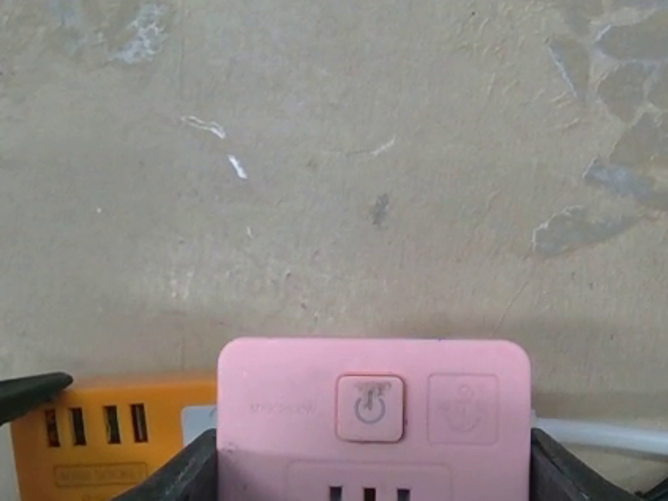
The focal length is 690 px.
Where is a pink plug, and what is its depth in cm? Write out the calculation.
Pixel: (375, 429)
Edges: (218, 494), (526, 498)
Span in the image = sqrt((526 - 218)^2 + (498 - 494)^2) = 308 px
Real span: about 5.6 cm
Depth = focal length * real span / span in the image = 690 * 5.6 / 308 = 12.5 cm
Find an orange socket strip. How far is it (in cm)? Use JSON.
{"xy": [90, 441], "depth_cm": 21.9}
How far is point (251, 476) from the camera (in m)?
0.126
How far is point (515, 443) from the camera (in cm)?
12.4
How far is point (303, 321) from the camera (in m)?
0.239
